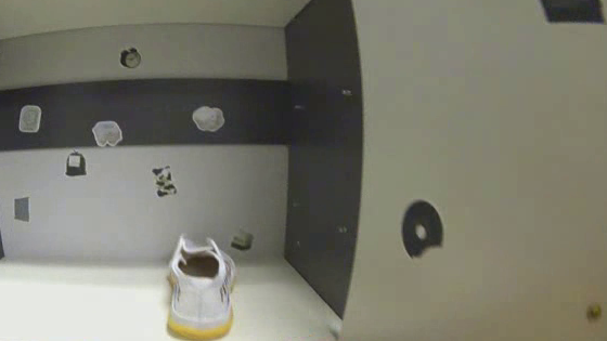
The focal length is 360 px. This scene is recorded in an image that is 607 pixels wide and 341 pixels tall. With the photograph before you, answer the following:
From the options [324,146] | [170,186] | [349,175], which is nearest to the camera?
[349,175]

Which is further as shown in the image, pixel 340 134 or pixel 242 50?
pixel 242 50

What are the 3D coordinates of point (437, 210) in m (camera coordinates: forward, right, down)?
(0.210, 0.088, 0.026)

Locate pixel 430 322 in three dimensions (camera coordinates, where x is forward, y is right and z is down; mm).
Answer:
(199, 93, 106)

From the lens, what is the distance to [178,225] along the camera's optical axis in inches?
20.19

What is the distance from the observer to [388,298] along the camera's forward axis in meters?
0.247

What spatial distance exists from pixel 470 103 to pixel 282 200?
420 mm

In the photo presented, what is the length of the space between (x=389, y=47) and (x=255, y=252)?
0.430 metres

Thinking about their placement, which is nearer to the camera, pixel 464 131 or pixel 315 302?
pixel 464 131

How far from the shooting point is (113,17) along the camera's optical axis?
1.385 ft

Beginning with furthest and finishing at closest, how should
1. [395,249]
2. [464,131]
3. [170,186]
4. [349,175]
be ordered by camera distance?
[170,186], [349,175], [395,249], [464,131]

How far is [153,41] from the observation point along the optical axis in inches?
19.08

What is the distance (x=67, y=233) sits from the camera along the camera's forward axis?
450 mm

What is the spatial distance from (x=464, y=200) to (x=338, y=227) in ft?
0.703

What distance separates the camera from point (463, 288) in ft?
0.589

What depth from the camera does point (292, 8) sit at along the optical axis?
0.466 m

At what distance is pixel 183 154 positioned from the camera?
510 mm

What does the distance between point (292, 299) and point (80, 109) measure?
1.457 feet

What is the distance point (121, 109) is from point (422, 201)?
17.81 inches

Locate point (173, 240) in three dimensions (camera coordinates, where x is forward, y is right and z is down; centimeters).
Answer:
(51.2, -20.3, 12.8)

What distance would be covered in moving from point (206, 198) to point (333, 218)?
0.735 ft

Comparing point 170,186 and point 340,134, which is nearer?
point 340,134

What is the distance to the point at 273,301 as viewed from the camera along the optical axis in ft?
1.291
